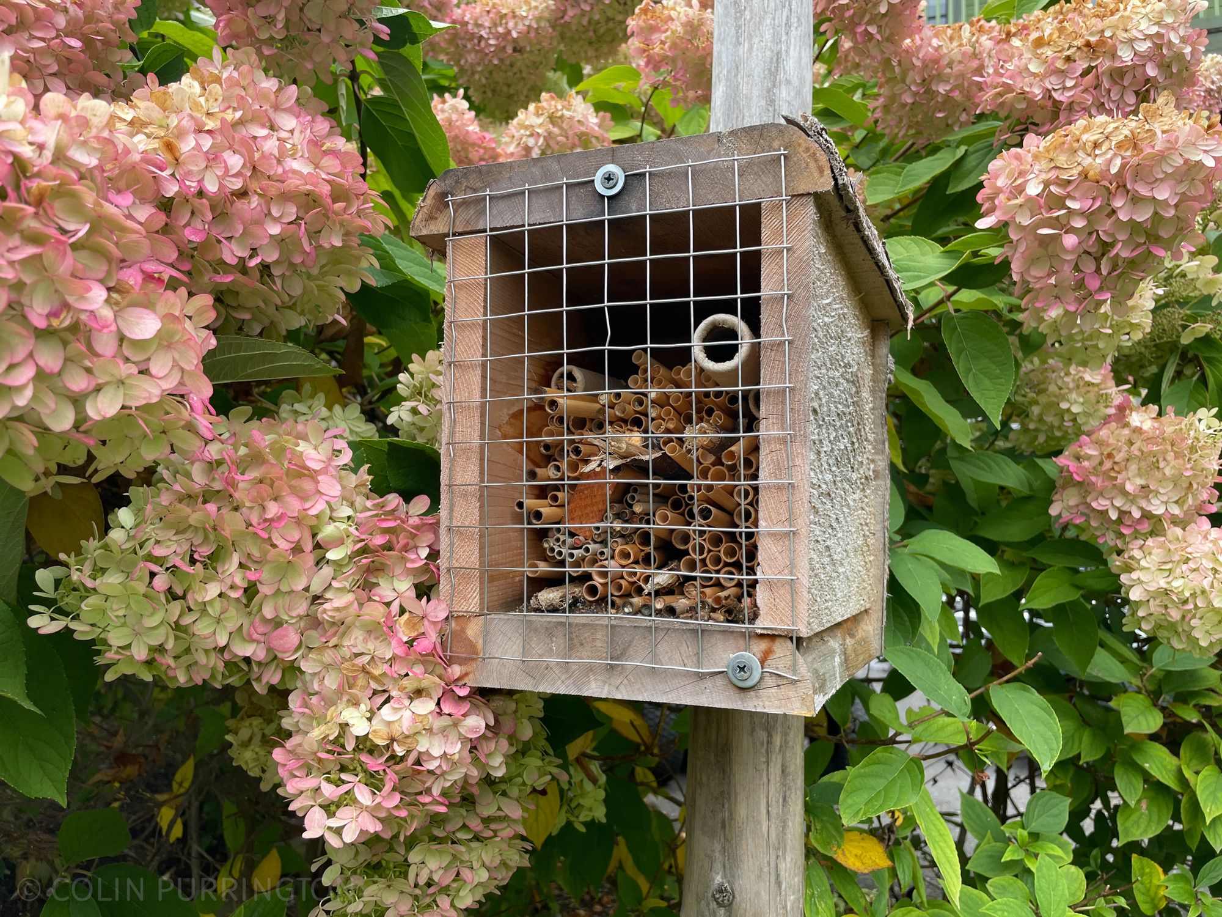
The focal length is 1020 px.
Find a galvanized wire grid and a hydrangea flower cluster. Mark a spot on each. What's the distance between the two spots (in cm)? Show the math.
Galvanized wire grid: at (613, 429), depth: about 35.9 cm
Hydrangea flower cluster: at (238, 559), depth: about 32.1 cm
Gap in the image plane: about 12.5 cm
Depth gap = 35.9 - 32.1 = 3.8 cm
Distance = sqrt(gap in the image plane^2 + depth gap^2) = sqrt(12.5^2 + 3.8^2) = 13.1 cm
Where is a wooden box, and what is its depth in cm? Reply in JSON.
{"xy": [666, 417], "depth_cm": 35.4}
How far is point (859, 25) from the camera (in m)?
0.485
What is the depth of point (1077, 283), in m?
0.400
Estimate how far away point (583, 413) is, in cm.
36.1
